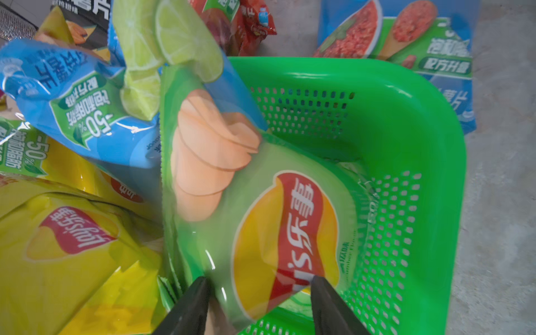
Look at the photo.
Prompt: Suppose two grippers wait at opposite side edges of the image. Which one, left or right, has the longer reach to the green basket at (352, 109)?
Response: Left.

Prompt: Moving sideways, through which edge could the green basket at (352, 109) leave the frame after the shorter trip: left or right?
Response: Right.

